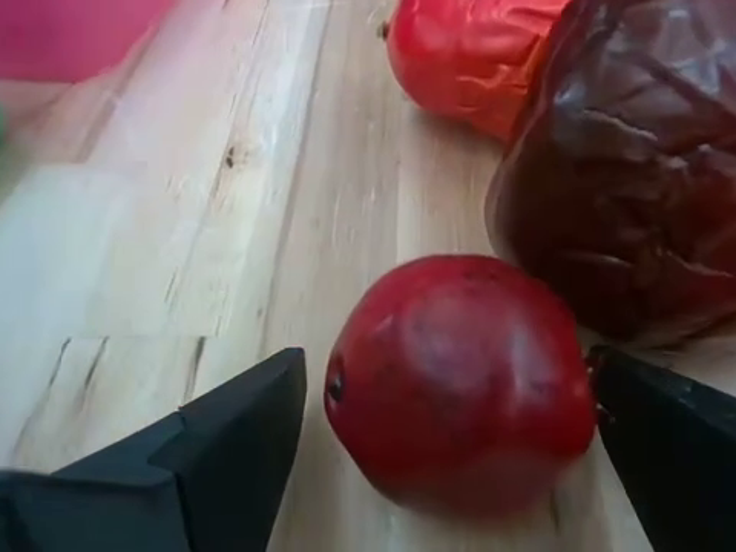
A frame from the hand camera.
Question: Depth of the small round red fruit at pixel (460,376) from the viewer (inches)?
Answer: About 2.9 inches.

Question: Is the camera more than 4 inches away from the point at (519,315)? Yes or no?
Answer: no

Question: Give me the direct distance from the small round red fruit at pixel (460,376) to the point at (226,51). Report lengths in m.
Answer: Best guess: 0.199 metres.

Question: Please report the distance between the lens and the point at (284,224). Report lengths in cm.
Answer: 15.4 centimetres, roughly.

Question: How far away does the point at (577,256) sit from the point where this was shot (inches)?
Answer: The camera is 3.5 inches from the point at (577,256).

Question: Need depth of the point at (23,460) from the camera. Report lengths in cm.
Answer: About 11.7 centimetres.

